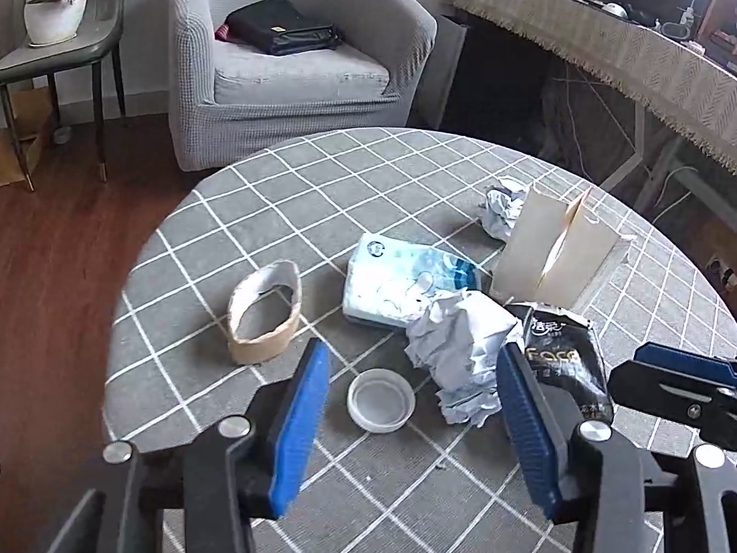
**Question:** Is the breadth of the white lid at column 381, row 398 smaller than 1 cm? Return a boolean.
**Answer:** false

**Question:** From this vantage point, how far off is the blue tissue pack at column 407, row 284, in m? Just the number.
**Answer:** 0.234

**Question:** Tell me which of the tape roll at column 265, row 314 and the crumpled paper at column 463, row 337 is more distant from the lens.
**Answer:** tape roll

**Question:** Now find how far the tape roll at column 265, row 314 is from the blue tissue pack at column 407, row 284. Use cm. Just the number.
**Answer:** 8.2

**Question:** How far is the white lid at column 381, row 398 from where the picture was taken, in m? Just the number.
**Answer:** 0.189

